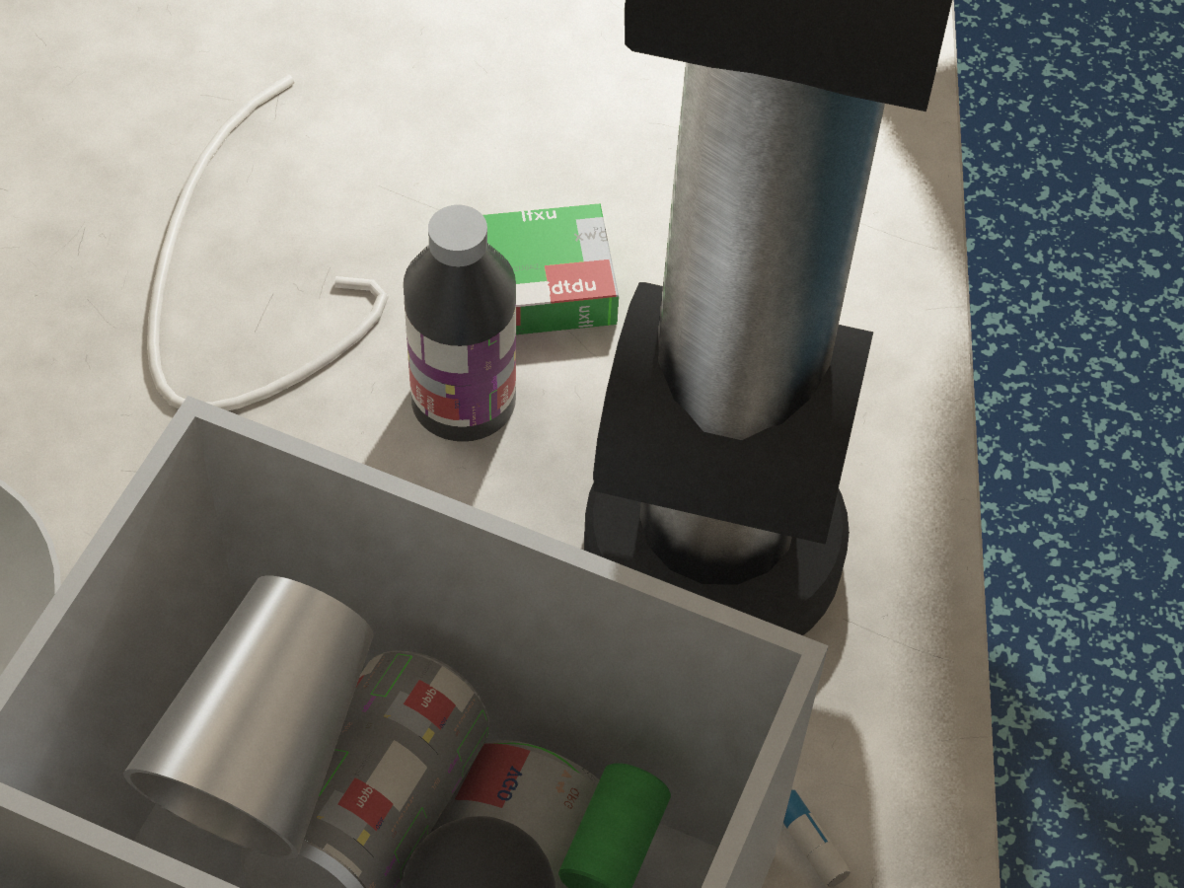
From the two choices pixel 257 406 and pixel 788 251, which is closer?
pixel 788 251

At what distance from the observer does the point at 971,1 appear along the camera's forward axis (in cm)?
247.2

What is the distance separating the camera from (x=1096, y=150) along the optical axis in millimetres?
2351

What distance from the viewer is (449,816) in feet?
3.242

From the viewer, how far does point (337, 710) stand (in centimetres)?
89.2

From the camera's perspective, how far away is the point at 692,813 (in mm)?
1046

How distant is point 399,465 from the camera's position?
1188mm

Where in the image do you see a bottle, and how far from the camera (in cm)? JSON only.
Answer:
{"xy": [461, 329], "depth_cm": 111.1}

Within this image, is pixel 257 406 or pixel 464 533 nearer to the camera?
pixel 464 533

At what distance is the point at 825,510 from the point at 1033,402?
3.946ft

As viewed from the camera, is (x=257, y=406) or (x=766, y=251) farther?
(x=257, y=406)

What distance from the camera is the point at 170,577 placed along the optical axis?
0.978 meters

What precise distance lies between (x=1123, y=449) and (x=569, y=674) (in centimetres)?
127.3

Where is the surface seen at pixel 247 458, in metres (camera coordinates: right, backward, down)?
(-0.152, -0.948, 0.006)

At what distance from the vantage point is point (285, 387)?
3.970 ft

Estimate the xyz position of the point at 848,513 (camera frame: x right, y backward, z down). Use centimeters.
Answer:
(14.1, -117.9, 3.8)

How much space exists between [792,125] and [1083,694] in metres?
1.261

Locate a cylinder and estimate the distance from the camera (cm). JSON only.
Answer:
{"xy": [616, 829], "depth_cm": 95.8}

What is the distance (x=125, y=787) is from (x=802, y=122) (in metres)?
0.460
